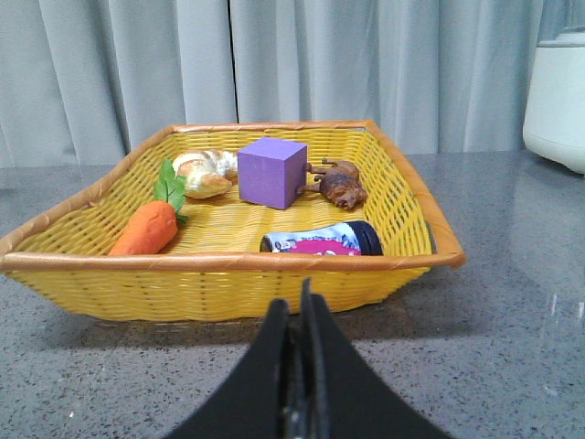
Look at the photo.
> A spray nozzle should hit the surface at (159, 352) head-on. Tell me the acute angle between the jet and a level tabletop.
Around 90°.
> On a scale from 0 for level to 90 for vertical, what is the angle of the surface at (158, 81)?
Around 90°.
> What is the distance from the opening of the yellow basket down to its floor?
Around 7.0 centimeters.
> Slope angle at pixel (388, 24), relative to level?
Around 86°.
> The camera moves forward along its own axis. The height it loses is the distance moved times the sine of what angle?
Around 21°.
